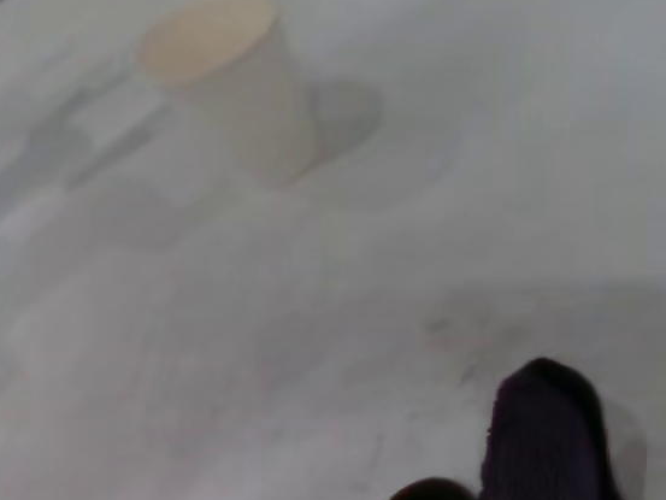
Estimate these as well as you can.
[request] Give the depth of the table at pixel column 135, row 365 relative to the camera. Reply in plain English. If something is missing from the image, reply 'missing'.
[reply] The table at pixel column 135, row 365 sits about 34.3 centimeters away.
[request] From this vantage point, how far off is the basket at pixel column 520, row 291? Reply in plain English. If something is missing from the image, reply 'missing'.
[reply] missing
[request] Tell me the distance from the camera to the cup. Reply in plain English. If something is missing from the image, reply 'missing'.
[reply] About 32.3 centimeters.
